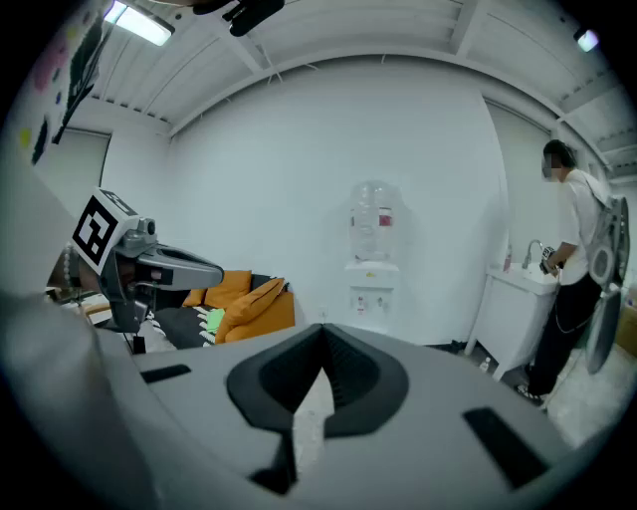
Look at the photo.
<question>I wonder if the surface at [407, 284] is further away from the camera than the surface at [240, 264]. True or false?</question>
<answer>False.</answer>
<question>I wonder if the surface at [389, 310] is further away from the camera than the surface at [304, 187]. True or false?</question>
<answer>False.</answer>
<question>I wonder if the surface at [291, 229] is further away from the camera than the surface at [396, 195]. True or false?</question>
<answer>True.</answer>
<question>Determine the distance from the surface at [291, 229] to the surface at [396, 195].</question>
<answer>Around 79.8 cm.</answer>
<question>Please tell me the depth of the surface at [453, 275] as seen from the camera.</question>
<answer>Around 90.1 cm.</answer>
